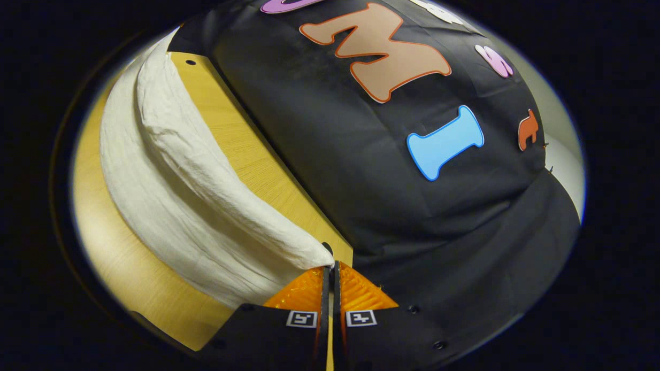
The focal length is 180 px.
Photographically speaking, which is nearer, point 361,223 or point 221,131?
point 221,131

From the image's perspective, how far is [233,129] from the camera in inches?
15.00

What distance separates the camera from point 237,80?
37.3 cm

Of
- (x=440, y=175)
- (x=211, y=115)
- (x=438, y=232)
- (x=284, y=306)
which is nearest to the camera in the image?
(x=284, y=306)

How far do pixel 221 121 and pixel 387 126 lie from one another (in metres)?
0.424

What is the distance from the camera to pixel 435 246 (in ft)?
1.941

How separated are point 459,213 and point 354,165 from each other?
0.456 metres

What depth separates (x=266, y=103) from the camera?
15.57 inches

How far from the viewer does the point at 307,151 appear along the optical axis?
448 mm

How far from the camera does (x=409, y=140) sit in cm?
39.3

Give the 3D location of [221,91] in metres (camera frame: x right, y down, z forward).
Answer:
(-0.351, -0.350, 0.388)

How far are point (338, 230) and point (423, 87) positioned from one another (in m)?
0.579

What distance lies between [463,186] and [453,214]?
0.129 meters

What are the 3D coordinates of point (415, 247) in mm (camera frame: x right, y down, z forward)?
(354, 285, 596)

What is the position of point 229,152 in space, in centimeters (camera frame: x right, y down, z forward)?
(-22.5, -8.7, 33.1)

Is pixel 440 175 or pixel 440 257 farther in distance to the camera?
pixel 440 257

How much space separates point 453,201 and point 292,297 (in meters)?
0.596

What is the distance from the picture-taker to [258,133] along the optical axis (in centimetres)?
48.1

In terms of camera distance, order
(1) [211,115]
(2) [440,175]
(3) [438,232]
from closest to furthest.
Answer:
1. (1) [211,115]
2. (2) [440,175]
3. (3) [438,232]

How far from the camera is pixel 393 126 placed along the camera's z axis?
38.1 centimetres

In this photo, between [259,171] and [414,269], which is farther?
[414,269]

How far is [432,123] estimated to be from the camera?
36.5 centimetres

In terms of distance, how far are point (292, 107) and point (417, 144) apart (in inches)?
13.45
